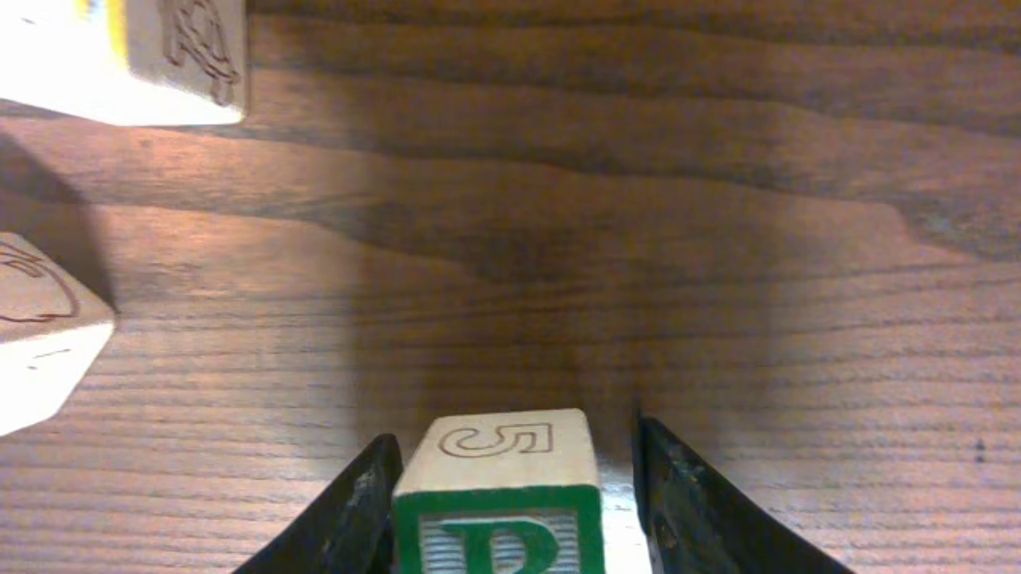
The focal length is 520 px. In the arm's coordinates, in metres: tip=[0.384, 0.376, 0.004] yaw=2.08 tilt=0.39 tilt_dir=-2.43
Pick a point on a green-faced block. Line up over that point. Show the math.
Green-faced block: pixel (498, 455)
Going straight down, the gripper lands at: (504, 474)
Error right in the picture: about 0.000 m
Error up in the picture: about 0.008 m
Picture right, in the arm's axes = (cos(yaw), sin(yaw)) = (cos(2.08), sin(2.08)) = (-0.487, 0.873)
Picture up, in the arm's axes = (-sin(yaw), cos(yaw)) = (-0.873, -0.487)
Move = error right * picture right + error up * picture up = 0.000 * (-0.487, 0.873) + 0.008 * (-0.873, -0.487) = (-0.007, -0.004) m
New position = tip + move = (0.384, 0.376) + (-0.007, -0.004) = (0.377, 0.372) m
Length of the move = sqrt((-0.007)^2 + (-0.004)^2) = 0.008 m
Lined up before moving (within 0.02 m)? 0.008 < 0.02, so yes
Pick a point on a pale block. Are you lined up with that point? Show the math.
Pale block: pixel (130, 58)
Going straight down, the gripper lands at: (504, 474)
Error right in the picture: about -0.052 m
Error up in the picture: about 0.068 m
Picture right, in the arm's axes = (cos(yaw), sin(yaw)) = (cos(2.08), sin(2.08)) = (-0.487, 0.873)
Picture up, in the arm's axes = (-sin(yaw), cos(yaw)) = (-0.873, -0.487)
Move = error right * picture right + error up * picture up = -0.052 * (-0.487, 0.873) + 0.068 * (-0.873, -0.487) = (-0.034, -0.079) m
New position = tip + move = (0.384, 0.376) + (-0.034, -0.079) = (0.350, 0.297) m
Length of the move = sqrt((-0.034)^2 + (-0.079)^2) = 0.086 m
Lined up (within 0.02 m)? 0.086 >= 0.02, so no
